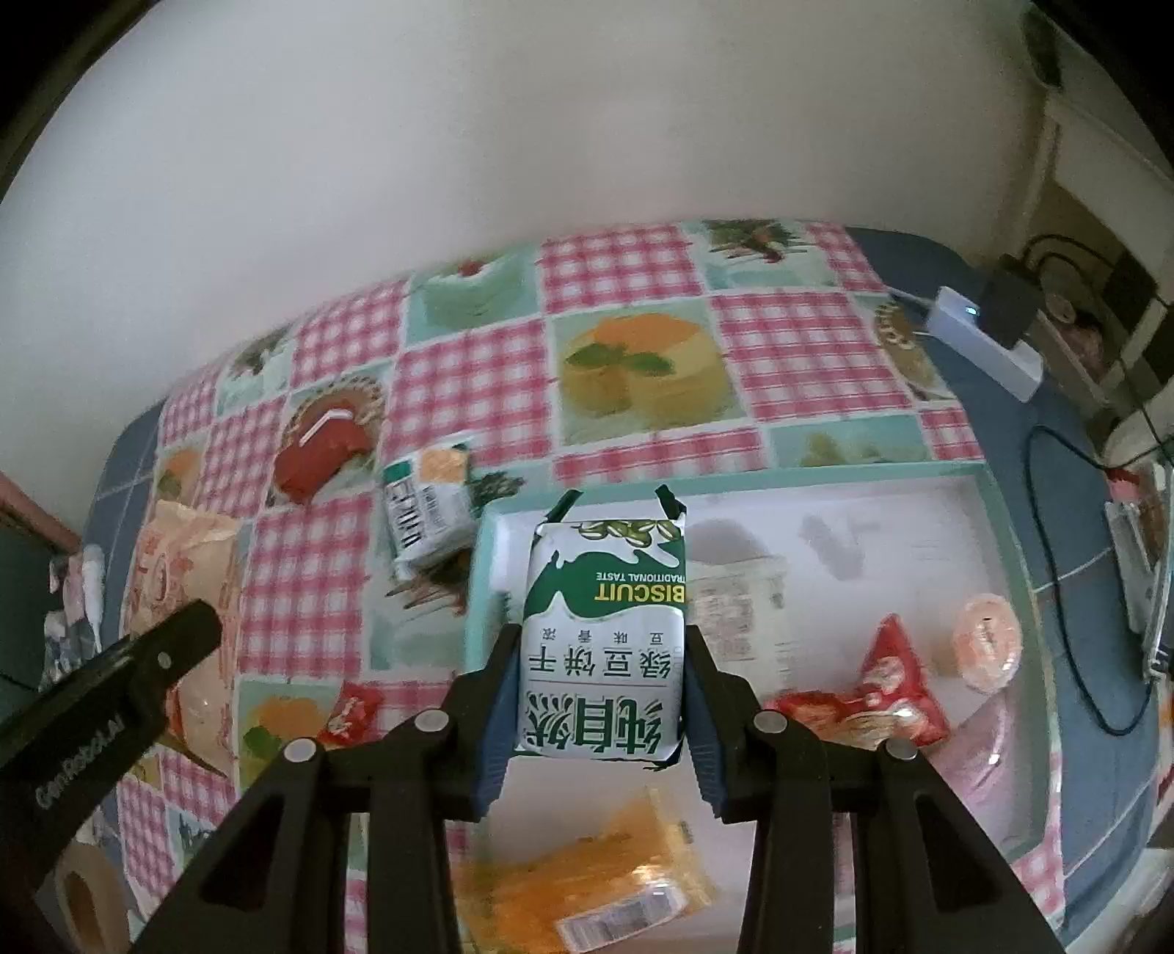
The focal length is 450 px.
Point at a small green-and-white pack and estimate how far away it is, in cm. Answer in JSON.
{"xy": [429, 514], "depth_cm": 23.2}
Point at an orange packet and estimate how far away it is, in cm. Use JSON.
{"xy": [594, 888], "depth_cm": 12.7}
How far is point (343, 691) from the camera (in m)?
0.22
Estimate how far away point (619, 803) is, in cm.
17.8
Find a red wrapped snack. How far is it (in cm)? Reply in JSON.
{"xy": [873, 704], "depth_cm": 14.0}
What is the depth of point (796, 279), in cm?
30.6
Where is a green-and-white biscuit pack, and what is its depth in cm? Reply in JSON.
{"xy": [605, 631], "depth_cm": 10.5}
